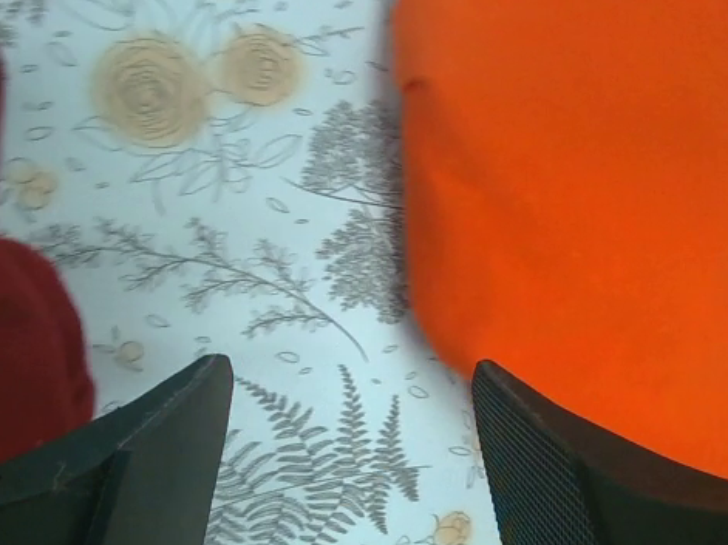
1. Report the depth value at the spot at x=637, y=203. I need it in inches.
9.9 inches
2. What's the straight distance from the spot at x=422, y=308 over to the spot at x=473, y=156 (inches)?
2.4 inches
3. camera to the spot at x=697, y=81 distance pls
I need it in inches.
10.7 inches
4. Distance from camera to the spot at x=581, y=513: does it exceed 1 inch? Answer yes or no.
yes
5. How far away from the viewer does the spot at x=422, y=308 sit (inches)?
9.3 inches
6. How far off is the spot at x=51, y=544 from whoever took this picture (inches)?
2.5 inches
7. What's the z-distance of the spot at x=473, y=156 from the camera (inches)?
8.8 inches
